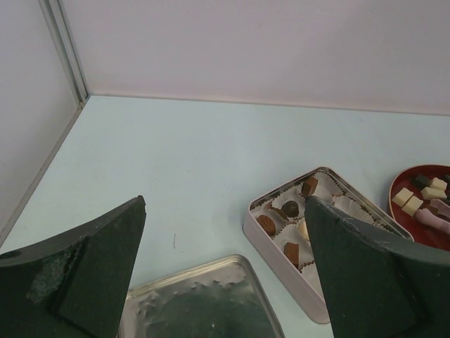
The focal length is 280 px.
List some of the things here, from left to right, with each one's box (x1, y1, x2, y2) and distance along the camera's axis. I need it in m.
silver metal tray: [117, 255, 285, 338]; 0.361 m
silver metal tray: [250, 167, 413, 241]; 0.422 m
white paper candy cup: [250, 201, 286, 236]; 0.431 m
brown chocolate: [257, 215, 276, 237]; 0.428 m
white paper candy cup: [272, 187, 305, 220]; 0.466 m
white paper candy cup: [274, 224, 314, 267]; 0.414 m
brown chocolate: [281, 201, 300, 218]; 0.454 m
brown chocolate: [284, 242, 300, 268]; 0.397 m
white paper candy cup: [297, 172, 343, 204]; 0.481 m
brown chocolate: [302, 177, 319, 197]; 0.467 m
red bowl: [387, 165, 450, 251]; 0.454 m
cream cube: [392, 187, 413, 207]; 0.490 m
cream cube: [401, 196, 423, 216]; 0.481 m
black candy: [411, 174, 430, 190]; 0.520 m
cream cube: [421, 187, 446, 200]; 0.503 m
cream cube: [430, 177, 447, 191]; 0.517 m

